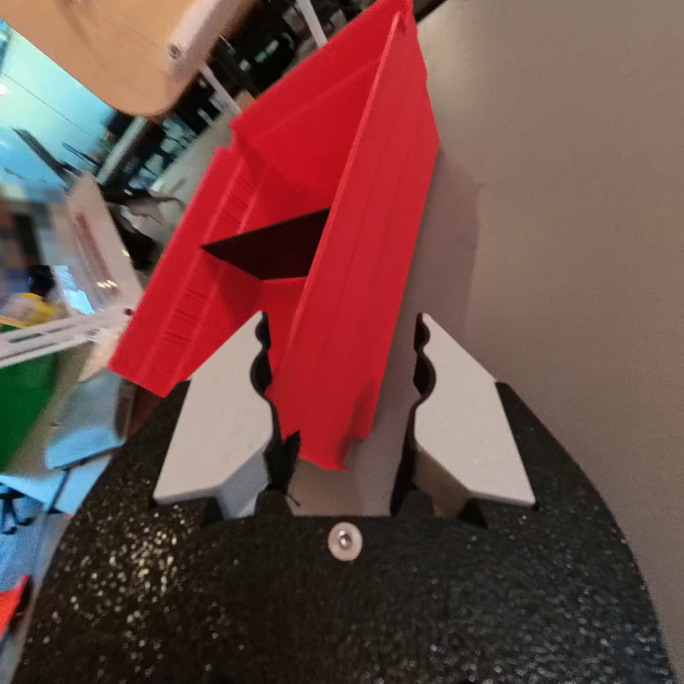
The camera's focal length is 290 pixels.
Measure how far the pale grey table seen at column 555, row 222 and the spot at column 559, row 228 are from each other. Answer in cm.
They're about 0.5 centimeters apart.
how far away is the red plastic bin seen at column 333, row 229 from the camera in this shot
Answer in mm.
It's 132 millimeters away.
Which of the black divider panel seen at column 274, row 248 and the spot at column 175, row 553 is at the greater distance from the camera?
The black divider panel seen at column 274, row 248 is more distant.
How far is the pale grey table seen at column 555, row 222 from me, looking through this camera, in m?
Roughly 0.176 meters.
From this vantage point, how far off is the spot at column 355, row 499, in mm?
About 183 millimeters.
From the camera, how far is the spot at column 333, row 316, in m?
Roughly 0.139 meters.
